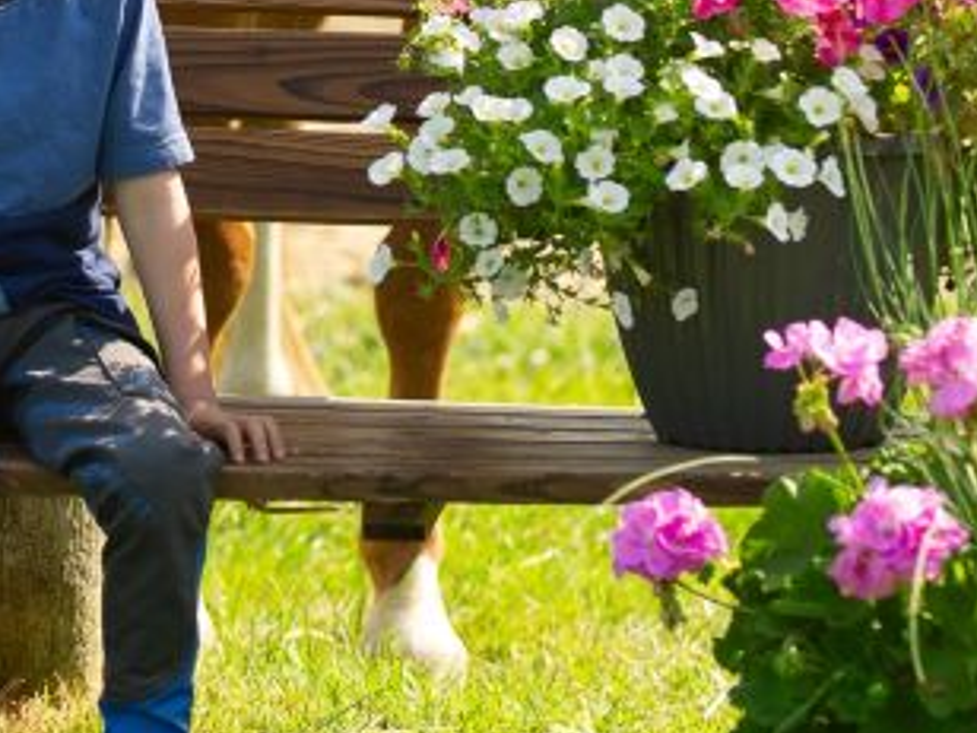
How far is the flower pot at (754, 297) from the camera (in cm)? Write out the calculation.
Edge pixels: (815, 186), (815, 453)
Real span ≈ 25.2 cm
Span in the image = 453 − 186 = 267 px
Focal length ≈ 6340 px
Distance from the camera = focal length × real span / span in the image = 6340 × 25.2 / 267 = 598.4 cm
